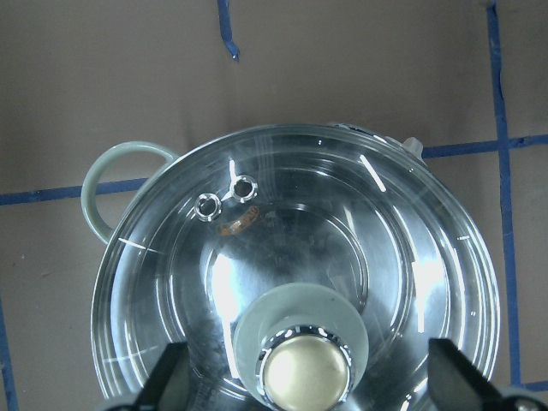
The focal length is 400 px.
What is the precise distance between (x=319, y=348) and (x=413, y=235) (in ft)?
0.41

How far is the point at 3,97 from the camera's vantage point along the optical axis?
35.1 cm

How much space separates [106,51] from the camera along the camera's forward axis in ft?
1.15

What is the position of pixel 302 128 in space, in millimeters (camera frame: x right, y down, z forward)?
(14, -43, 230)

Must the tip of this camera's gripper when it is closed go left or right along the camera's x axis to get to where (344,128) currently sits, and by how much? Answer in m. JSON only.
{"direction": "right", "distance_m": 0.028}

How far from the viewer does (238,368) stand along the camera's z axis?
20.4cm

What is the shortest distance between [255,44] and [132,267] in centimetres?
22.5

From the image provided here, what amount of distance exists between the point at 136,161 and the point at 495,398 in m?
0.33

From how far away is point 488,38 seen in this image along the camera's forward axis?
1.177 feet

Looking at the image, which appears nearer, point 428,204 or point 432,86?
point 428,204

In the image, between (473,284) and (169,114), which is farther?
(169,114)

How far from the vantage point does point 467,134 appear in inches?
14.31

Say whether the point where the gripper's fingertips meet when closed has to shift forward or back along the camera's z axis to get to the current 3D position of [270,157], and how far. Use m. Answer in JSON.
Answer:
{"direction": "forward", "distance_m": 0.089}

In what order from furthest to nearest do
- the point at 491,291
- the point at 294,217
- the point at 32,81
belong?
the point at 32,81 → the point at 294,217 → the point at 491,291

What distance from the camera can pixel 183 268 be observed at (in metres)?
0.30

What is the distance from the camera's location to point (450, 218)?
0.784 feet

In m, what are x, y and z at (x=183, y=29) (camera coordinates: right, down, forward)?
(-0.085, -0.154, 0.352)

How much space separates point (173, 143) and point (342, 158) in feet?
0.58

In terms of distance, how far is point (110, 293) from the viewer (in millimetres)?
233

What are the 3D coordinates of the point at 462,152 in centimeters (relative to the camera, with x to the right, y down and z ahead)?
(16.9, -4.6, 36.4)

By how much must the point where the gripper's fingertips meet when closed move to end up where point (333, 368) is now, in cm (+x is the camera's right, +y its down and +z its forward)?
(1.4, 1.4, 1.8)

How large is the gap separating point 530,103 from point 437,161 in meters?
0.10

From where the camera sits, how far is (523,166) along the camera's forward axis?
0.37 m

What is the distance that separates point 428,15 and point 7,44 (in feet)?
1.24

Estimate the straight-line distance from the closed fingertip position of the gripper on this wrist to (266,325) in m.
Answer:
0.04

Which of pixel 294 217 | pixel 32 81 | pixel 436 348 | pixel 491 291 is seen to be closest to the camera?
pixel 436 348

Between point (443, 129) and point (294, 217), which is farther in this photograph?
point (443, 129)
